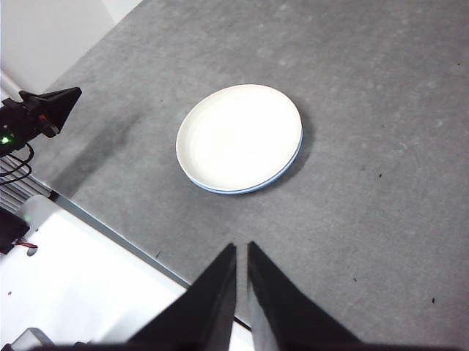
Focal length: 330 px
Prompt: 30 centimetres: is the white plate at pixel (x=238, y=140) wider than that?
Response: No

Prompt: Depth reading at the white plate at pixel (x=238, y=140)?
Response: 54 centimetres

